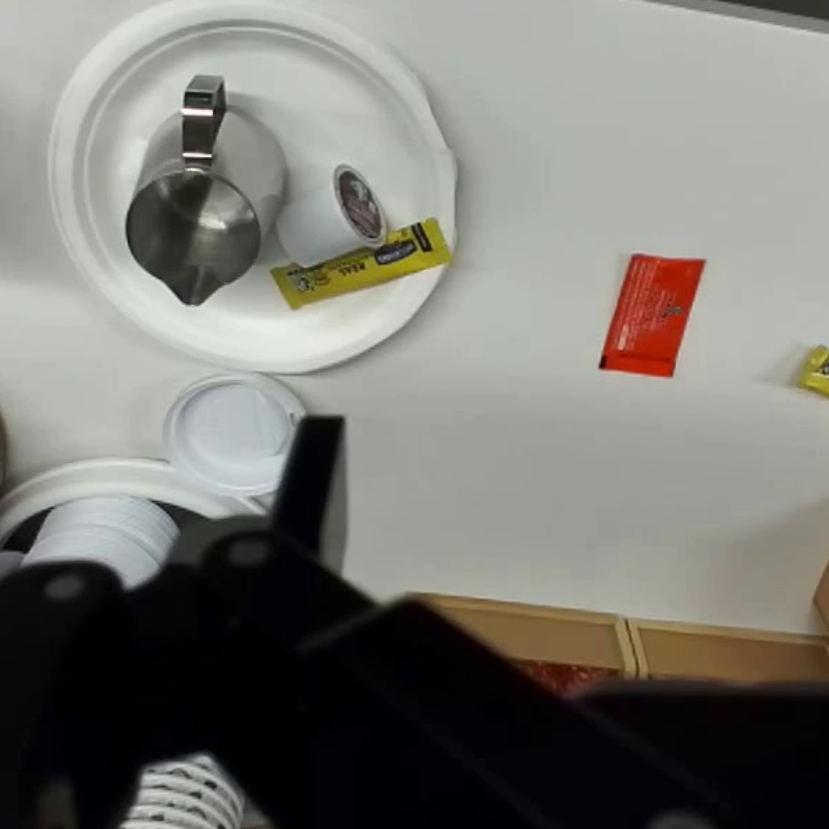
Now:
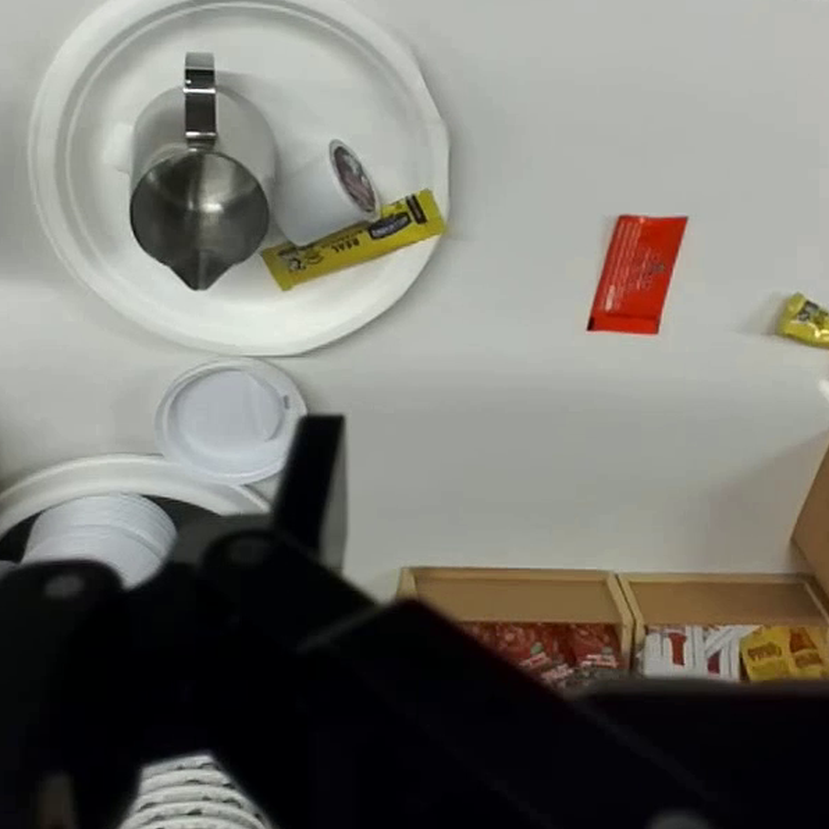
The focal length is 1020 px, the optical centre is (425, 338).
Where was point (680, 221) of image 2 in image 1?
[698, 264]
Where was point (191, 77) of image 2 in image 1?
[190, 99]
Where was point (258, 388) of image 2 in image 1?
[264, 404]
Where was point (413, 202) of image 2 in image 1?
[419, 230]
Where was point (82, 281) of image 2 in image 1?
[97, 289]
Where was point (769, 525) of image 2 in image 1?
[790, 583]
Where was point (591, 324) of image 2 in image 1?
[604, 363]
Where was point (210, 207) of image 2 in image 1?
[215, 224]
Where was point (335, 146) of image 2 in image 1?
[342, 171]
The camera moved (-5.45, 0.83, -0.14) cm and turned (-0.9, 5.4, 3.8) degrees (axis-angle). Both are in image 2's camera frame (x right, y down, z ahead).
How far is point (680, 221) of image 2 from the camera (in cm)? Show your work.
Same point in image 1: (698, 264)
Lens distortion: small
Without the rotation = (698, 264) rotated by (0.9, -5.4, -3.8) degrees = (592, 235)
Disparity in x = 592 - 680 = -88 px
Pixels from centre = 592 - 425 = 167 px
Depth = (focal length × move right - pixels from centre × move ahead) / disparity = (1020 × (-5.45) - 167 × (-0.14)) / (-88) = (-5559 - (-23.38)) / (-88) = -5535.62 / (-88) = 62.9 cm
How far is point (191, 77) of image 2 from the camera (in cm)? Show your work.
Same point in image 1: (190, 99)
Lens distortion: small
Without the rotation = (190, 99) rotated by (0.9, -5.4, -3.8) degrees = (69, 95)
Disparity in x = 69 - 191 = -122 px
Pixels from centre = 69 - 425 = -356 px
Depth = (focal length × move right - pixels from centre × move ahead) / disparity = (1020 × (-5.45) - (-356) × (-0.14)) / (-122) = (-5559 - 49.84) / (-122) = -5608.84 / (-122) = 46.0 cm
